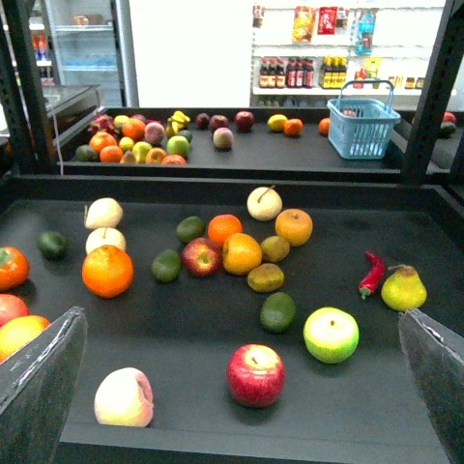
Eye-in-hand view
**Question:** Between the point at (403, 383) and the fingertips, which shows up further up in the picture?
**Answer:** The fingertips

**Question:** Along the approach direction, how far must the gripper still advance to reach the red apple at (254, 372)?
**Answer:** 11.0 inches

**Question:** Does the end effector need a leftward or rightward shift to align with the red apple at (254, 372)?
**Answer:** Right

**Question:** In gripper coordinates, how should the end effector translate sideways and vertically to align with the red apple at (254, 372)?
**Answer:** 2.1 inches right, 13.6 inches down

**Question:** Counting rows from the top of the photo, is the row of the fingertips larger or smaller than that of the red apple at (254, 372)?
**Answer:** Smaller

